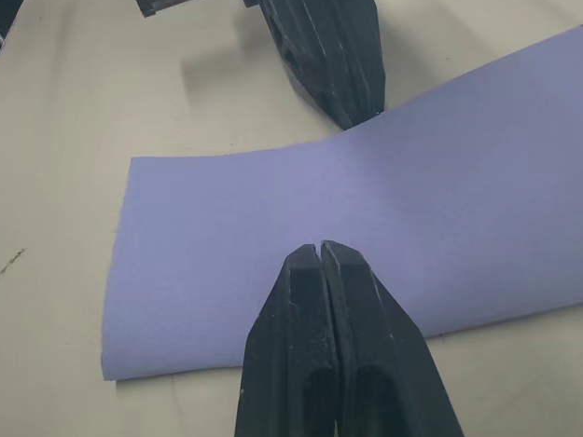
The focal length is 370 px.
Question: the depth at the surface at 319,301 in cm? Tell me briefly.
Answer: Around 6.9 centimetres.

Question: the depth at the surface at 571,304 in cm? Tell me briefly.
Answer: Around 8.8 centimetres.

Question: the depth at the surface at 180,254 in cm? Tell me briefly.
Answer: Around 10.7 centimetres.

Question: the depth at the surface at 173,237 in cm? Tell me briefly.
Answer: Around 11.3 centimetres.

